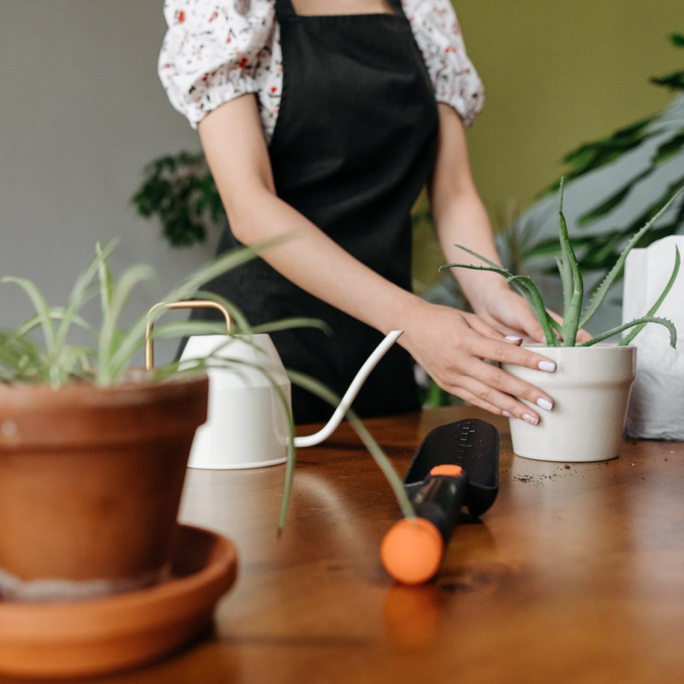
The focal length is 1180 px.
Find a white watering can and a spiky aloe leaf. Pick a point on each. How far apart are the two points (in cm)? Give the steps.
White watering can: at (250, 396), depth ≈ 135.6 cm
Spiky aloe leaf: at (576, 286), depth ≈ 143.3 cm
Gap across the image ≈ 41.1 cm
Depth gap = 143.3 - 135.6 = 7.7 cm
Total distance = √(gap across the image² + depth gap²) = √(41.1² + 7.7²) = 41.8 cm
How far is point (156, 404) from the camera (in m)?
0.86
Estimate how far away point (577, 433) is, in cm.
142.3
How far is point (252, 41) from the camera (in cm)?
195.8
